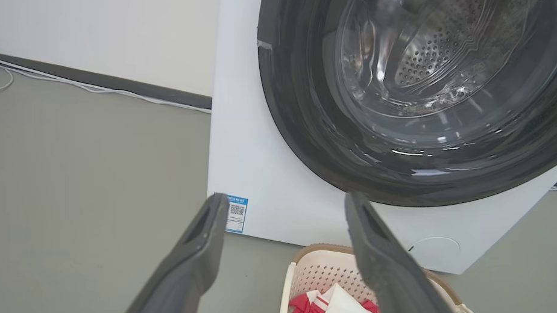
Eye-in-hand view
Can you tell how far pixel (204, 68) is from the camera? ~116.0 centimeters.
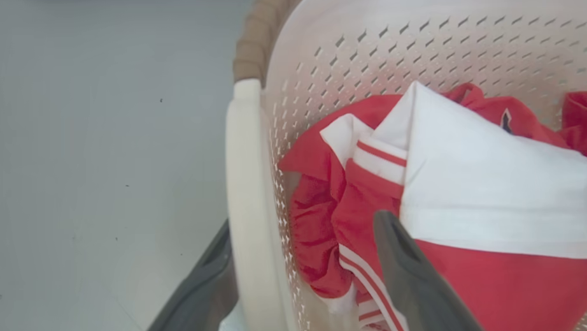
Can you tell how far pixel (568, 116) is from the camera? ~22.4 centimeters.
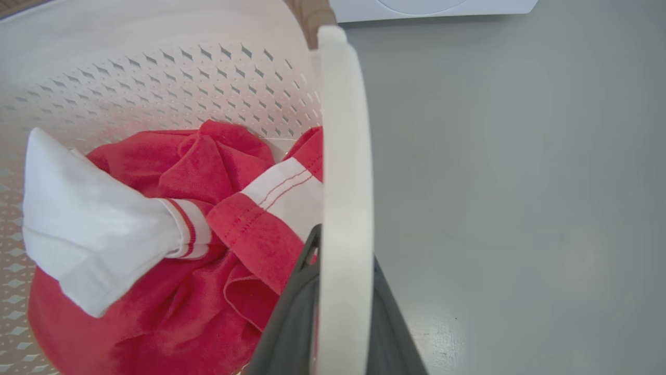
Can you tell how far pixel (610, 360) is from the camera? ~18.3 centimeters.
